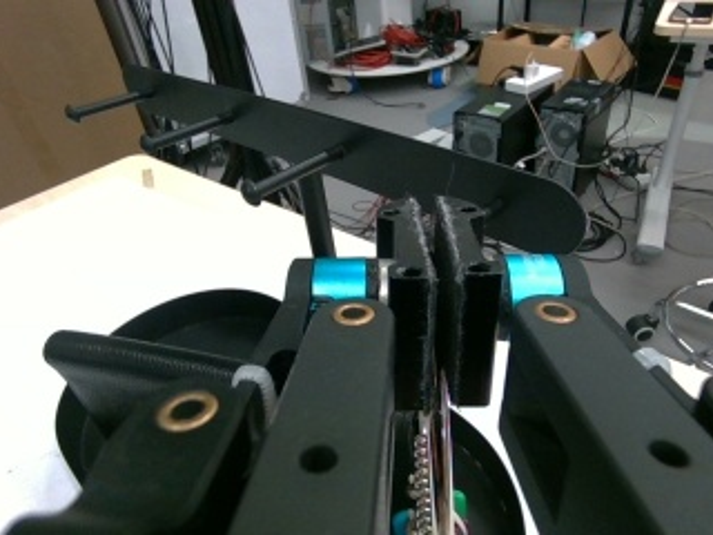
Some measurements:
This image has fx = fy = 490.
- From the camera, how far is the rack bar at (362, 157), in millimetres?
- 173 millimetres.
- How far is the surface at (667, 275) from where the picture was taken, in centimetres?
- 126.0 centimetres.
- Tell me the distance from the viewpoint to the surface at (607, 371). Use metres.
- 0.061 metres.
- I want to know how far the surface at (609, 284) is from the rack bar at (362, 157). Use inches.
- 51.2 inches.
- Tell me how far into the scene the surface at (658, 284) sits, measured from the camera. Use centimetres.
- 124.1 centimetres.
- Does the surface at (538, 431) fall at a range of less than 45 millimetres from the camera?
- Nope.
